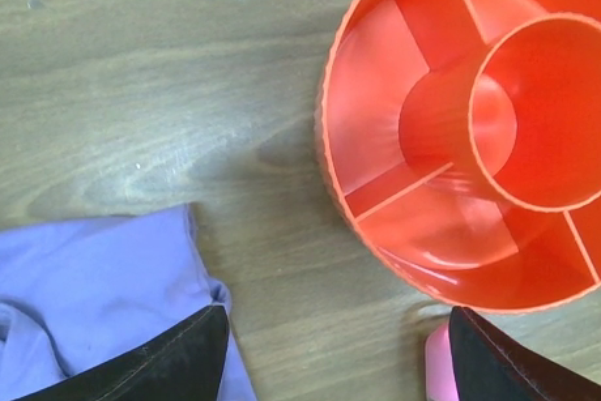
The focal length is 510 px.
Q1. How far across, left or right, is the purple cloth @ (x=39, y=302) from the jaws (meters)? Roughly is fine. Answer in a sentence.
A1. That's 0.14 m to the left.

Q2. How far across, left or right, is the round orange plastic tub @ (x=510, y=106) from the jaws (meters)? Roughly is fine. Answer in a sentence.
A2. That's 0.08 m to the right.

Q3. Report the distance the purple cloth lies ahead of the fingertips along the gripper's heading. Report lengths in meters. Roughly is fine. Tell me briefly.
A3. 0.05 m or so.

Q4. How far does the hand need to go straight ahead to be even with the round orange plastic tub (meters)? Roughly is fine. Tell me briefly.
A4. Something like 0.14 m.

